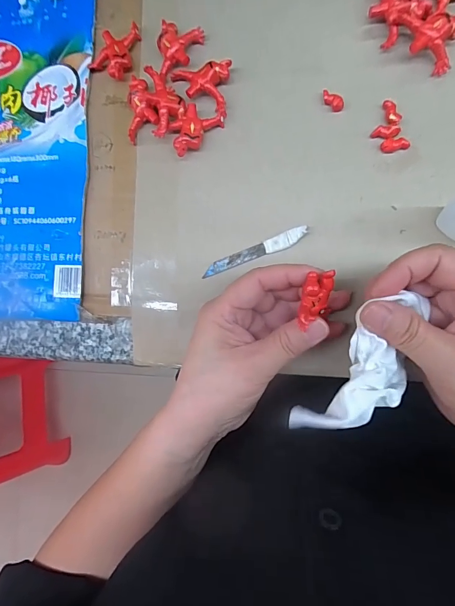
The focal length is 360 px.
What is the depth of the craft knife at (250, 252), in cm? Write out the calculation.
Edges: (202, 276), (308, 230)
Real size parallel to the image plane ≈ 8.4 cm
Apparent size = √((308 − 202)² + (276 − 230)²) = 116 px
Distance from the camera = focal length × real size / apparent size = 360 × 8.4 / 116 = 26.1 cm
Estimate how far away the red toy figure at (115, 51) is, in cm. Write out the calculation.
Edges: (133, 21), (114, 79)
Real size parallel to the image plane ≈ 4.8 cm
Apparent size = √((133 − 114)² + (79 − 21)²) = 61 px
Distance from the camera = focal length × real size / apparent size = 360 × 4.8 / 61 = 28.3 cm
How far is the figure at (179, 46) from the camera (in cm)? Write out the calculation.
Edges: (165, 20), (165, 77)
Real size parallel to the image plane ≈ 4.4 cm
Apparent size = 77 − 20 = 57 px
Distance from the camera = focal length × real size / apparent size = 360 × 4.4 / 57 = 27.8 cm
